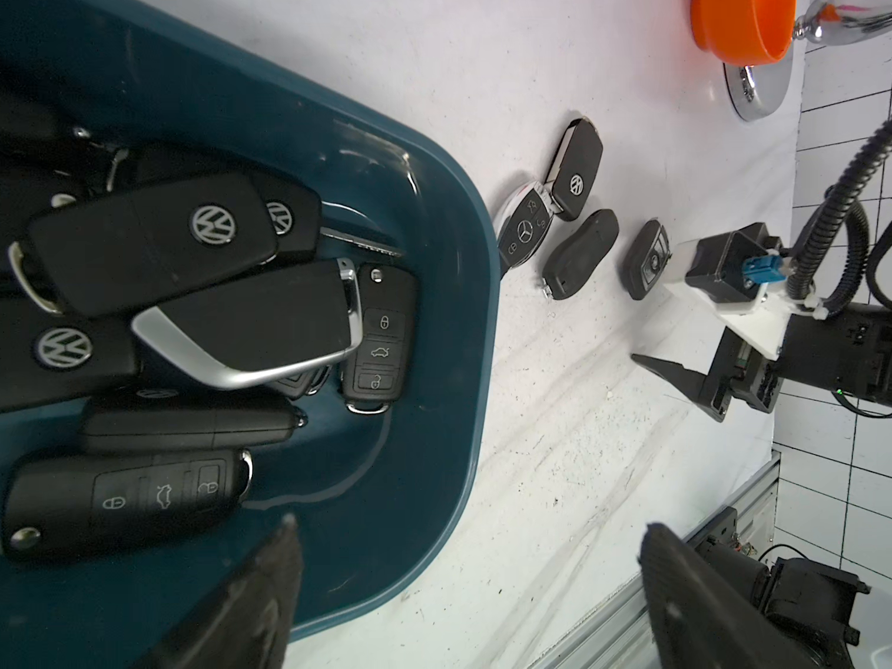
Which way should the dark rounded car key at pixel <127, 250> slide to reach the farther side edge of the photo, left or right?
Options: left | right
right
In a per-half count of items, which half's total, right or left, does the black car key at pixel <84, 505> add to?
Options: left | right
left
